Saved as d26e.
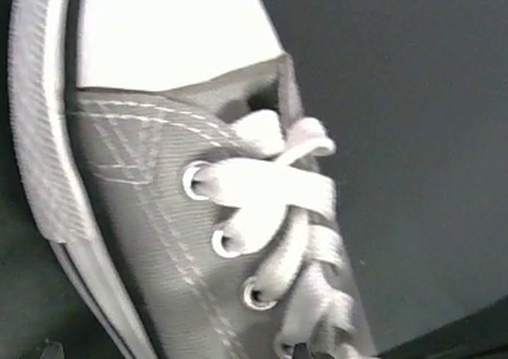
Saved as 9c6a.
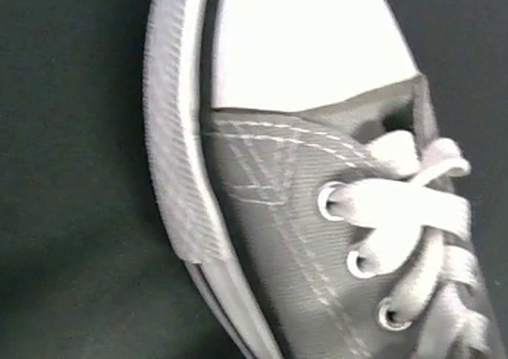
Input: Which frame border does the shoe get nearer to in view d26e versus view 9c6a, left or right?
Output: left
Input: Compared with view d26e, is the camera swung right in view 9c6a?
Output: no
